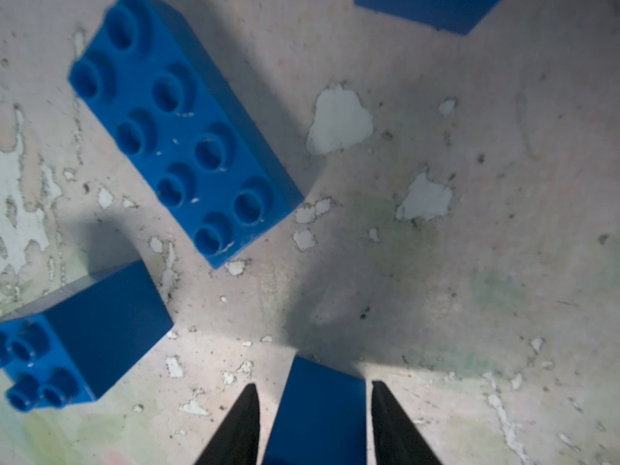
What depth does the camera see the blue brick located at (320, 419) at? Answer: 9.0 centimeters
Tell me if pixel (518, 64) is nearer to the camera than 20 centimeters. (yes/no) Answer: Yes
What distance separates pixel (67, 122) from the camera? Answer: 10.1 centimeters
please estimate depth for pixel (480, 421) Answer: 10.4 centimeters
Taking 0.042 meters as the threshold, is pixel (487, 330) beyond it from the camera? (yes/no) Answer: Yes
